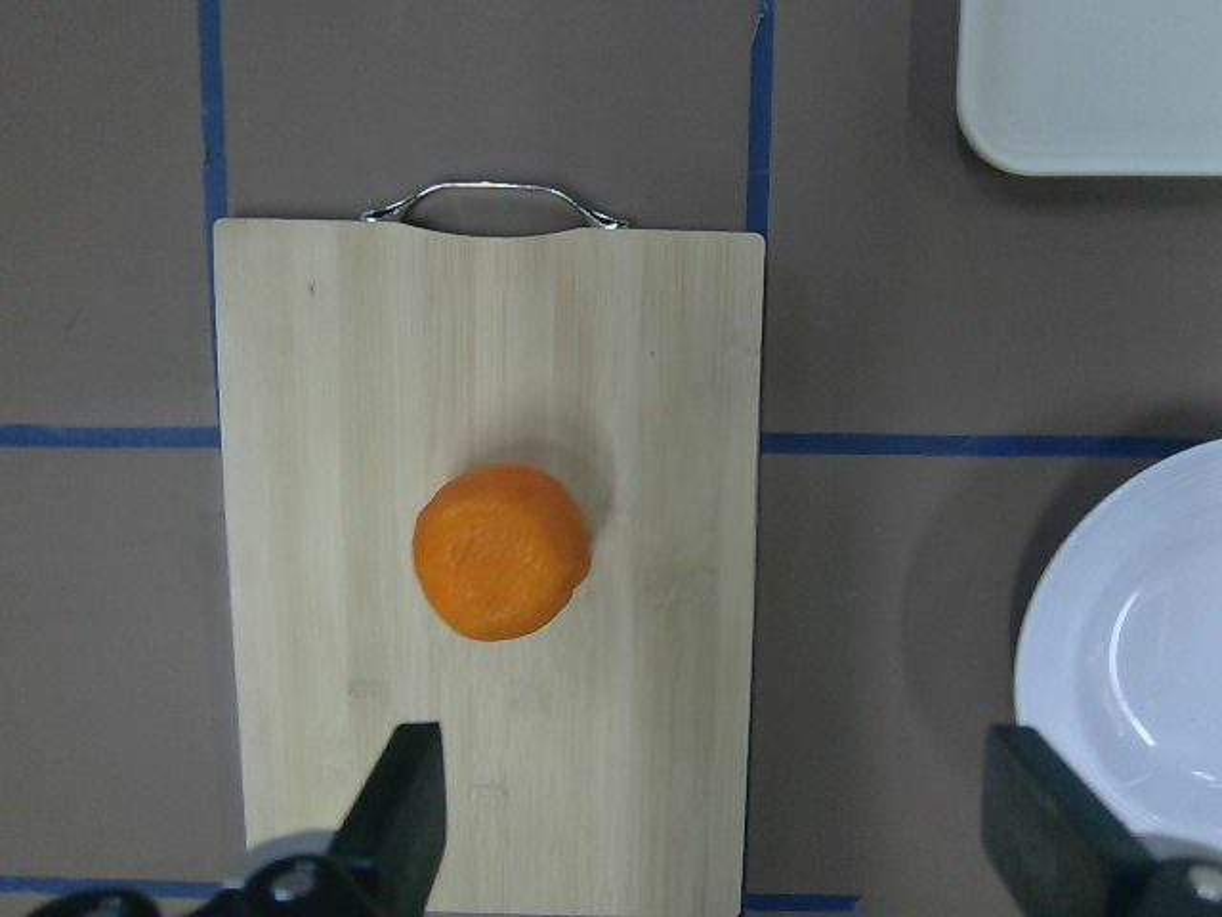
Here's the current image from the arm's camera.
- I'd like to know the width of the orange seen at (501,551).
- 0.072 m
